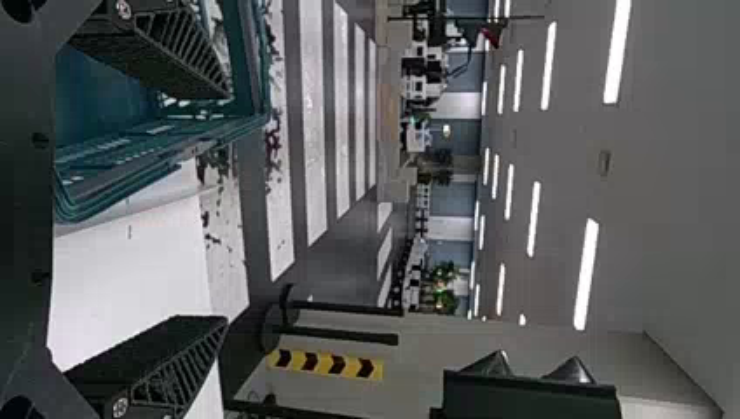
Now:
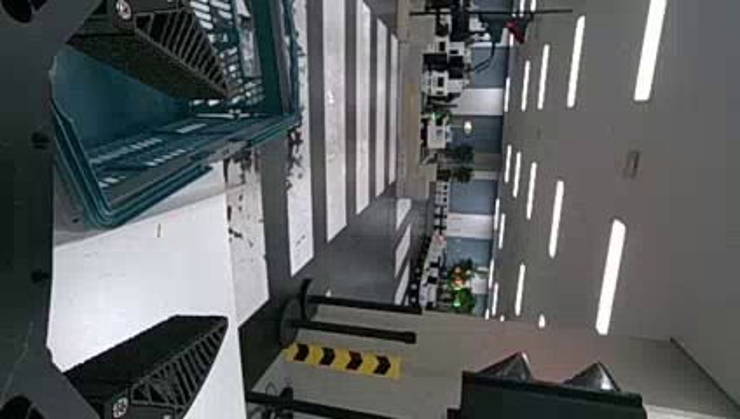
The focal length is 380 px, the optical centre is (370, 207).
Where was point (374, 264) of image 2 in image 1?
[356, 268]
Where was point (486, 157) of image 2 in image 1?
[465, 160]
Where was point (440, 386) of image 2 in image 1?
[423, 387]
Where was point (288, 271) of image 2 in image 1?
[269, 276]
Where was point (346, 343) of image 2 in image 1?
[328, 347]
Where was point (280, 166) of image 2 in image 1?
[259, 173]
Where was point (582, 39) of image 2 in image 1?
[553, 44]
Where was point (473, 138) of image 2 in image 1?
[452, 142]
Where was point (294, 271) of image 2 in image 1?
[274, 276]
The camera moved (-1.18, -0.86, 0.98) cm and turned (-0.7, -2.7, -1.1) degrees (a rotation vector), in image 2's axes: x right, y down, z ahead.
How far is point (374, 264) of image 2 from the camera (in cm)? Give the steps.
In image 1: (356, 268)
Lens distortion: small
Without the rotation = (356, 268) rotated by (0.7, 2.7, 1.1) degrees = (373, 263)
Parallax in x = 373 - 374 = -1 px, too small to triangulate
Depth by eye ~ 532.6 cm
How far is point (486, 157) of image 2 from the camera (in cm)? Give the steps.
In image 1: (465, 160)
Lens distortion: small
Without the rotation = (465, 160) rotated by (0.7, 2.7, 1.1) degrees = (485, 157)
Parallax in x = 485 - 486 = -1 px, too small to triangulate
Depth by eye ~ 1379.1 cm
